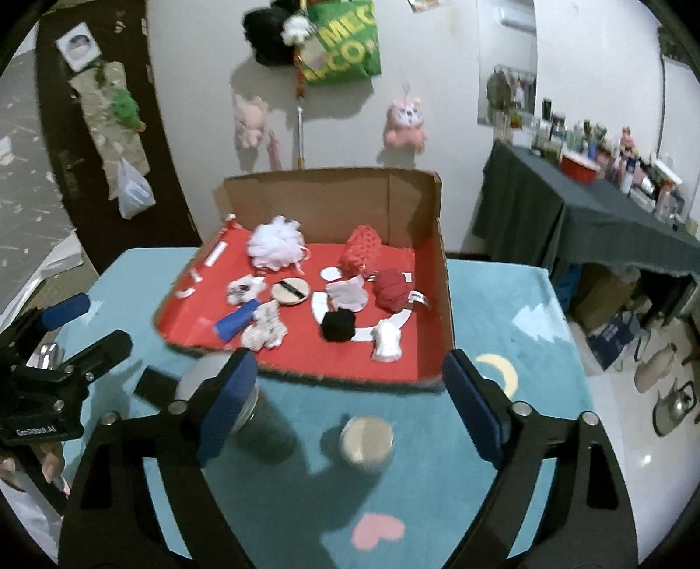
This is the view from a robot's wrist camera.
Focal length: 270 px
Prompt: Would you say pixel (179, 219) lies more than 2 m from where the camera is? Answer in JSON.
Response: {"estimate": false}

Prompt: Would you say the red yarn ball at (390, 287) lies more than 0.2 m from where the camera is? Answer in JSON.
Response: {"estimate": true}

Prompt: Would you say the blue roll at (234, 324) lies more than 0.64 m from where the camera is? Answer in JSON.
Response: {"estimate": false}

Prompt: Would you say the smaller jar at (366, 440) lies more than 0.4 m from where the camera is? Answer in JSON.
Response: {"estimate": false}

Prompt: Would you say the black strap at (291, 289) lies more than 0.2 m from where the camera is? Answer in JSON.
Response: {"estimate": true}

